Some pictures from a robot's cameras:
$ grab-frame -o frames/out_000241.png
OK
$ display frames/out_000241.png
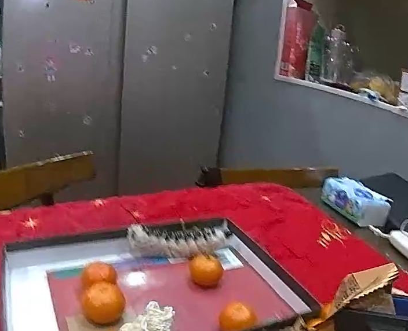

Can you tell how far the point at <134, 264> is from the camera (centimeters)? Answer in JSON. {"estimate_cm": 42.3}
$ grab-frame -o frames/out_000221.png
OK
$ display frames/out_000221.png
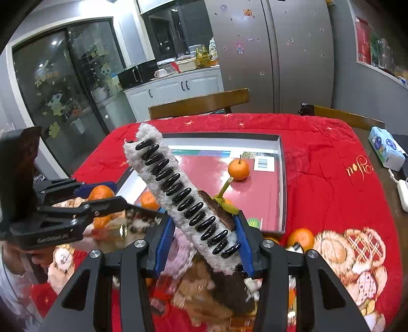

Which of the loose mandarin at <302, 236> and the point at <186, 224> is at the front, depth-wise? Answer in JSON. {"estimate": "point at <186, 224>"}
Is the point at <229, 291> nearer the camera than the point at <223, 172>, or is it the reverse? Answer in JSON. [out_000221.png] {"estimate": "point at <229, 291>"}
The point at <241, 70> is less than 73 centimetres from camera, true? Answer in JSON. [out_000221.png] {"estimate": false}
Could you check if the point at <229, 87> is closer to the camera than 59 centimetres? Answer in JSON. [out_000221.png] {"estimate": false}
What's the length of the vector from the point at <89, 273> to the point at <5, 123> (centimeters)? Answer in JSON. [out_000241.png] {"estimate_cm": 100.1}
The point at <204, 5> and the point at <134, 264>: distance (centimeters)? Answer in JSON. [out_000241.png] {"estimate_cm": 124.2}
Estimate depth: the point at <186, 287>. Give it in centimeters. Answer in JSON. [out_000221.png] {"estimate_cm": 15.0}
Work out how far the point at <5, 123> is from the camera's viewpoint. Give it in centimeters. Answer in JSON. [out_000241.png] {"estimate_cm": 112.6}
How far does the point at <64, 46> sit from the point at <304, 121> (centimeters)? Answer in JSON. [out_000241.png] {"estimate_cm": 88.1}
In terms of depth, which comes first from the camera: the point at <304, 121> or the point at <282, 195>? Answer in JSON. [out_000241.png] {"estimate": "point at <282, 195>"}
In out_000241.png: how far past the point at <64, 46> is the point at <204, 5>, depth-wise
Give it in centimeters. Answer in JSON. {"estimate_cm": 21.7}
